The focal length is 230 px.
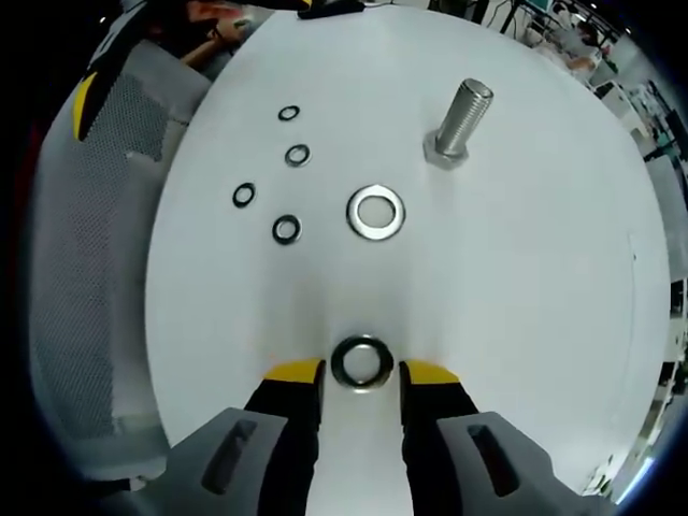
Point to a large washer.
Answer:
(361,362)

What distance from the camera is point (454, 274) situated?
0.420 feet

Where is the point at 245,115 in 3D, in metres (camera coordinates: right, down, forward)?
(-0.092, -0.128, 0.152)

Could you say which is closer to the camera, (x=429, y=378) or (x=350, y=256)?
(x=429, y=378)

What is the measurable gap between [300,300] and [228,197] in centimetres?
8.9

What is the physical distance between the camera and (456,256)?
130 millimetres

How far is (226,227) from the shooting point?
136 mm

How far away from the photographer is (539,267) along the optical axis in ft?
0.418

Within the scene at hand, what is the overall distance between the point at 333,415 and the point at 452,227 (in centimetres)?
13.8

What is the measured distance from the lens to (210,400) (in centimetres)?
11.7

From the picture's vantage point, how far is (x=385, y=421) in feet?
0.376

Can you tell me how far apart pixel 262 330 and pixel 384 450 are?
0.112m

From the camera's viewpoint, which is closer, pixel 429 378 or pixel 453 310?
pixel 429 378

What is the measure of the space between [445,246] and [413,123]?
0.324 feet

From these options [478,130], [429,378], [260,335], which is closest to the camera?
[429,378]

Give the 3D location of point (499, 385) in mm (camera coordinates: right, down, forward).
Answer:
(101, 84, 115)

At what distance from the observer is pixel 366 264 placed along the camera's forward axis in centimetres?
13.0

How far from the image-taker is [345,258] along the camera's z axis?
131 millimetres
